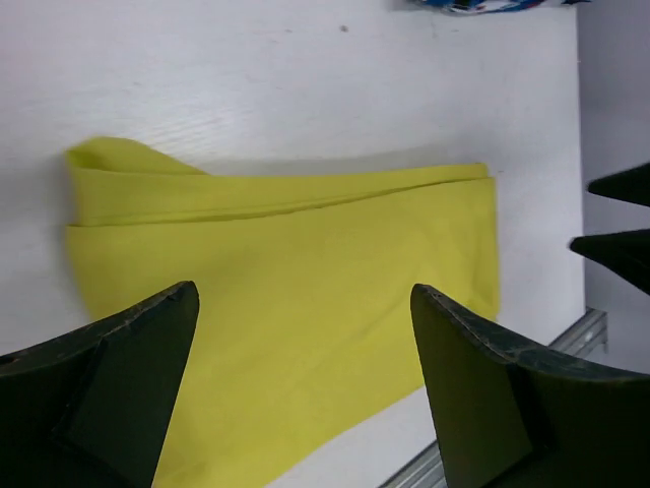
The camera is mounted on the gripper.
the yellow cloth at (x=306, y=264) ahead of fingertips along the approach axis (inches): 5
